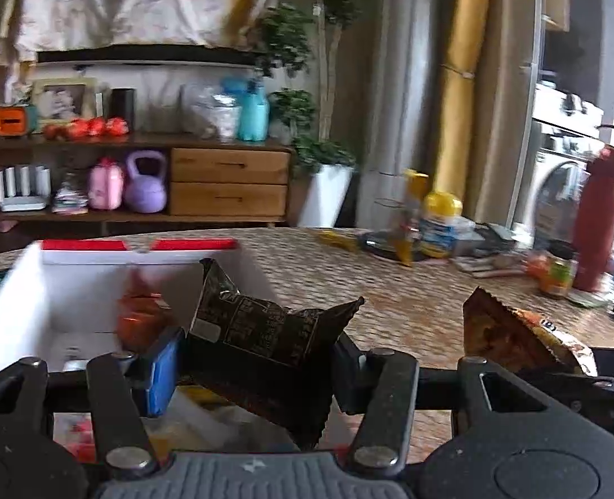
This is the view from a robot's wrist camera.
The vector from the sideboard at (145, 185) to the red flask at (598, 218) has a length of 156.2 centimetres.
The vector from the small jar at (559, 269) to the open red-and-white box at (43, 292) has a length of 71.6 centimetres.
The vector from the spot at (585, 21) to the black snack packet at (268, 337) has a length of 269.5 centimetres.
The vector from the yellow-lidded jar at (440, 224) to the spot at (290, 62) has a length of 129.8 centimetres.
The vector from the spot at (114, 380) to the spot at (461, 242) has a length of 71.7 centimetres.
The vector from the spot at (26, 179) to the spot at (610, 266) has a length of 206.8 centimetres.
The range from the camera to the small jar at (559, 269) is 60.4 centimetres.
